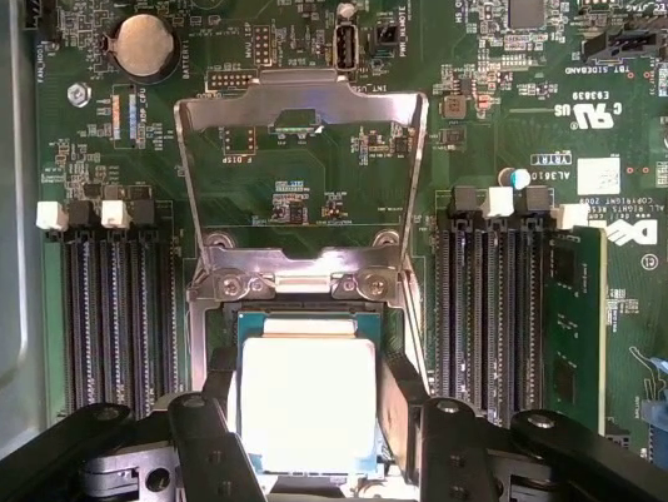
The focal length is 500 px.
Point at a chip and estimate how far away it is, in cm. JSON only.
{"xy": [527, 4], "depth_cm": 15.4}
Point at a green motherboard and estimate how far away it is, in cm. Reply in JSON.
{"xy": [485, 31], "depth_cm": 15.6}
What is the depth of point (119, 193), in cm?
16.6
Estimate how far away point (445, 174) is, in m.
0.159
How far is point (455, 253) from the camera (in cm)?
15.7
